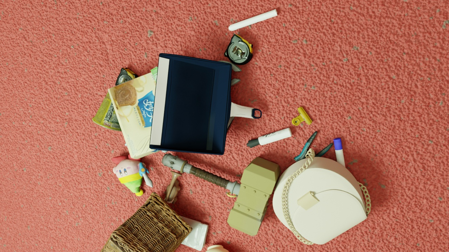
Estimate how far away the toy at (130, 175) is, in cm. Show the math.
Edge pixels: (115, 156), (142, 195)
True span ≈ 14.5 cm
Span in the image = √((142 − 115)² + (195 − 156)²) = 47 px
Focal length ≈ 320 px
Distance = focal length × true span / span in the image = 320 × 14.5 / 47 = 98.7 cm
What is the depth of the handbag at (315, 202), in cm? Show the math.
Edge pixels: (288, 167), (348, 229)
True span ≈ 22.2 cm
Span in the image = √((348 − 288)² + (229 − 167)²) = 86 px
Distance = focal length × true span / span in the image = 320 × 22.2 / 86 = 82.6 cm
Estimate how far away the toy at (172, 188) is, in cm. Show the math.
Edge pixels: (177, 172), (169, 203)
True span ≈ 9.7 cm
Span in the image = √((177 − 169)² + (203 − 172)²) = 32 px
Distance = focal length × true span / span in the image = 320 × 9.7 / 32 = 97.0 cm
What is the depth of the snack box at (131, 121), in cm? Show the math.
Edge pixels: (131, 80), (154, 152)
True span ≈ 21.1 cm
Span in the image = √((154 − 131)² + (152 − 80)²) = 76 px
Distance = focal length × true span / span in the image = 320 × 21.1 / 76 = 88.8 cm
